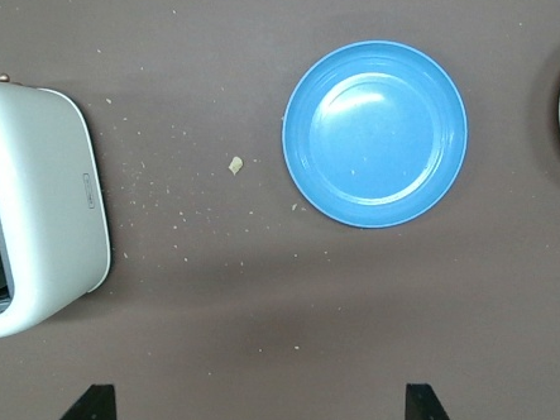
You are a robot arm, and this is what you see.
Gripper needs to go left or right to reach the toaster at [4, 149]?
Should be left.
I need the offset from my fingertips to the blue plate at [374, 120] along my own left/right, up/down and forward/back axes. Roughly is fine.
4 in to the right, 5 in up and 15 in forward to get there.
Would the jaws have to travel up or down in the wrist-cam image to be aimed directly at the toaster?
Head up to aim at the toaster.
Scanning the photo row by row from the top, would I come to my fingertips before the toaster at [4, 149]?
No.
